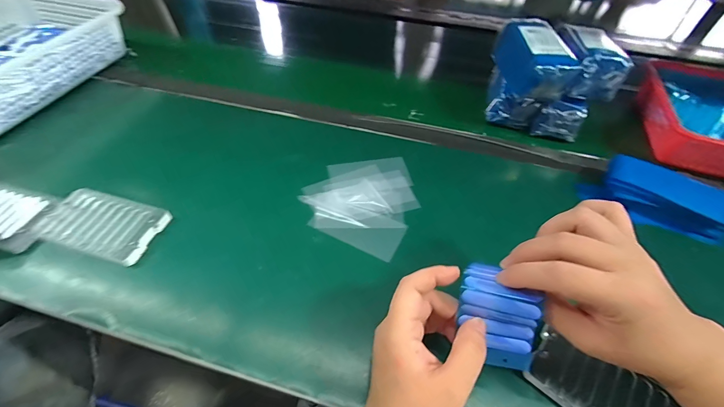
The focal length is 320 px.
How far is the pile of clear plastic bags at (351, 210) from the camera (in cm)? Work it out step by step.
Opposite edges: (303, 187), (403, 237)
Physical span ≈ 13.9 cm
Span in the image = √((403 - 303)² + (237 - 187)²) = 112 px
Distance from the camera = focal length · physical span / span in the image = 320 · 13.9 / 112 = 39.7 cm
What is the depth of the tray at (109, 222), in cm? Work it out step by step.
Opposite edges: (31, 230), (172, 217)
Physical span ≈ 15.7 cm
Span in the image = √((172 - 31)² + (230 - 217)²) = 142 px
Distance from the camera = focal length · physical span / span in the image = 320 · 15.7 / 142 = 35.4 cm
